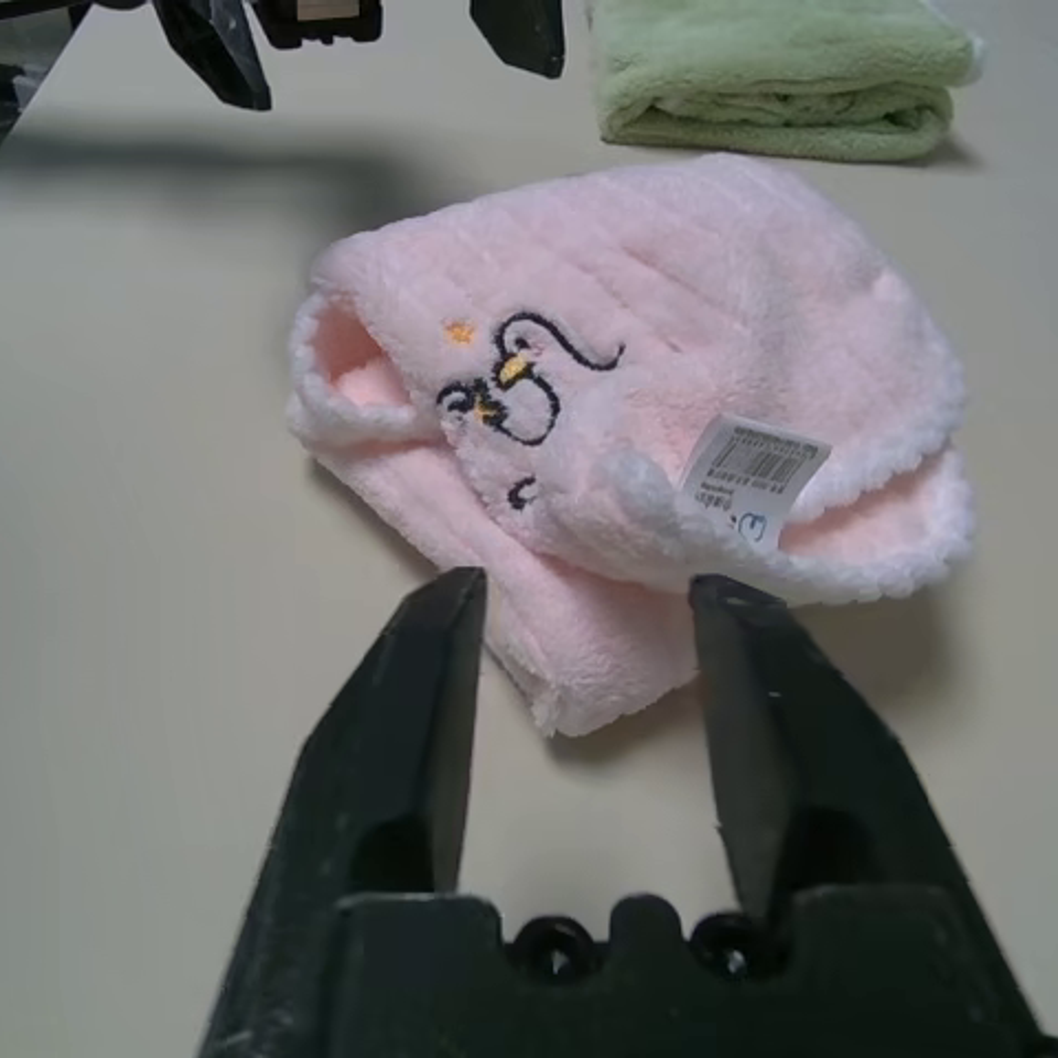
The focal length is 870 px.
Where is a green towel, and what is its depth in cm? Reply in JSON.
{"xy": [801, 78], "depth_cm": 38.8}
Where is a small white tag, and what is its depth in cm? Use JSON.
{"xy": [748, 468], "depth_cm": 17.9}
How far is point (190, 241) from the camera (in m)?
0.323
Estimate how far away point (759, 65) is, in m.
0.385
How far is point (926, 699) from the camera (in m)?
0.216
